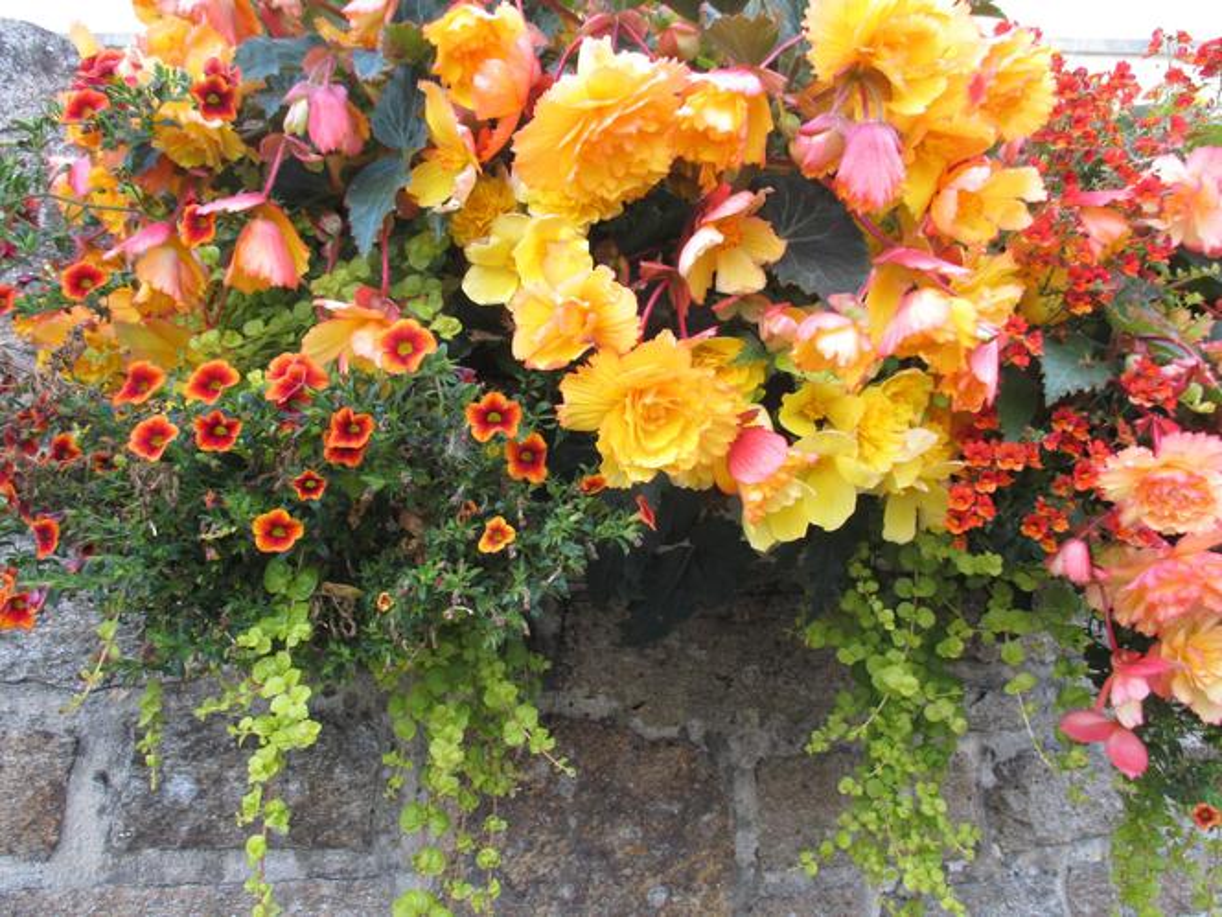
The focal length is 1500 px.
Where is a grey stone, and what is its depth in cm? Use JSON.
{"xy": [221, 774], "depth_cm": 108.0}
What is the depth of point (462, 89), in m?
0.875
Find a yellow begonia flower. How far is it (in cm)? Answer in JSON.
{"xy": [600, 135], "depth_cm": 81.5}
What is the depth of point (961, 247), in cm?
90.9
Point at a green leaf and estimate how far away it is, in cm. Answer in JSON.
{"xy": [816, 238], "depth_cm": 89.4}
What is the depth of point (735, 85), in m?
0.817
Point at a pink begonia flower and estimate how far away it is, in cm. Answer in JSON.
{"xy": [871, 166], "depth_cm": 81.5}
